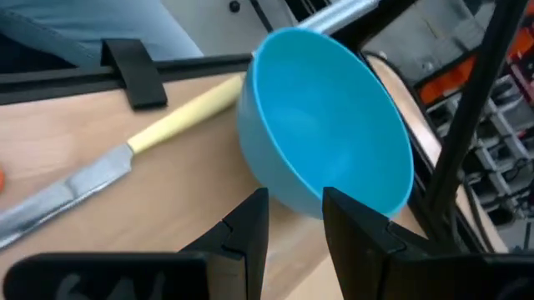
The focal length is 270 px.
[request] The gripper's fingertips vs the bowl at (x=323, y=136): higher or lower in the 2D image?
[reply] lower
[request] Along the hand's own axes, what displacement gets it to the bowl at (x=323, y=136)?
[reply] right 0.041 meters, down 0.021 meters, forward 0.146 meters
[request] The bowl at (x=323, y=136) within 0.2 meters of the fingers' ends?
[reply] yes
